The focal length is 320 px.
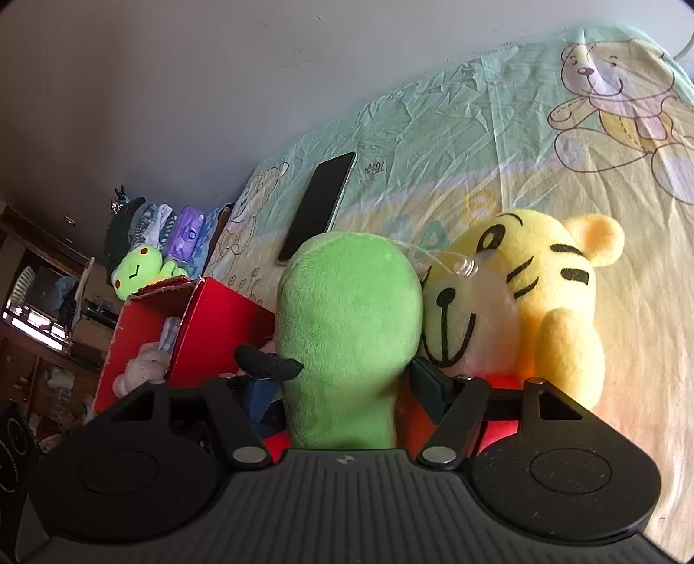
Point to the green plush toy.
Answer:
[347, 330]

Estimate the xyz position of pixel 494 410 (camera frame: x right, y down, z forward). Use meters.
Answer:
(0.042, 0.037, 0.081)

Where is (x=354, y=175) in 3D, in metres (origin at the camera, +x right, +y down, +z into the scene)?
(0.007, -0.133, 0.390)

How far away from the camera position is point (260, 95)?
1.647 feet

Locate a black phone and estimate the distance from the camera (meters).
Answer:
(319, 206), 0.389 meters

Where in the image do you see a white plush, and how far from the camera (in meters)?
[139, 369], 0.272 meters

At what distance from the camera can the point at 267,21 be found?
360 millimetres

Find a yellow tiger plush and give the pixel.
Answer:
(521, 304)

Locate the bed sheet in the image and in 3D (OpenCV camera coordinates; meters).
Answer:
(434, 143), at (0.092, -0.149, 0.319)

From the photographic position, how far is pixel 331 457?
0.057 meters

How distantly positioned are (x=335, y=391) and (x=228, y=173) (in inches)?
29.36

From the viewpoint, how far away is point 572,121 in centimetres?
21.2

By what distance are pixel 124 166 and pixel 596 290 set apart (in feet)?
3.619

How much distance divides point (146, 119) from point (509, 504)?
0.853 meters

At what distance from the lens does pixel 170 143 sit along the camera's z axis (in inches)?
25.95

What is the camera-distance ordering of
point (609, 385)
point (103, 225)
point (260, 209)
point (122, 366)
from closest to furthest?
point (609, 385) < point (122, 366) < point (260, 209) < point (103, 225)

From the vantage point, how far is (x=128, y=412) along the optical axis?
2.60 inches

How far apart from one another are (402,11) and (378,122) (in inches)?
6.87

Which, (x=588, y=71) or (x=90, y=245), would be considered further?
(x=90, y=245)

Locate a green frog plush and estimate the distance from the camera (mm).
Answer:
(139, 269), 579 mm

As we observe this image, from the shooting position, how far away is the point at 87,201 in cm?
103.7

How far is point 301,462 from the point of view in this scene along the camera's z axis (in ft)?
0.180

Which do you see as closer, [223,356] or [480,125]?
[223,356]
